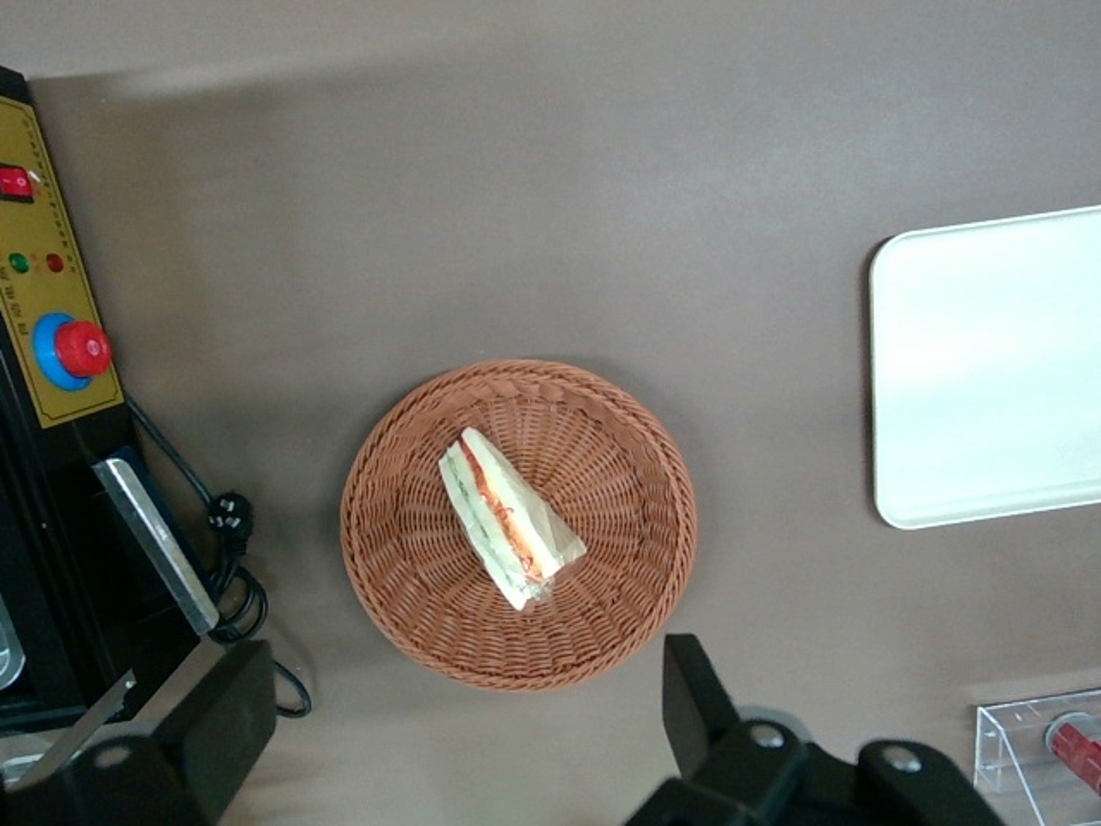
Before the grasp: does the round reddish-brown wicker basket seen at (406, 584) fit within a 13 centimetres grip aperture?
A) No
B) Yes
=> A
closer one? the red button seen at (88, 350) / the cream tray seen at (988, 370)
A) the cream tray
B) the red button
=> B
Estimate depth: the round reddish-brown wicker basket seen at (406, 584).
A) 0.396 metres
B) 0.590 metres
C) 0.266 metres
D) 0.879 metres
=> B
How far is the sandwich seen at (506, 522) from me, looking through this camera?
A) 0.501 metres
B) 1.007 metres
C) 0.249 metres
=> A
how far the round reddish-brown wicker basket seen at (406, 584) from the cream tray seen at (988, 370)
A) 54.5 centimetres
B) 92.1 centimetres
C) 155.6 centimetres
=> A
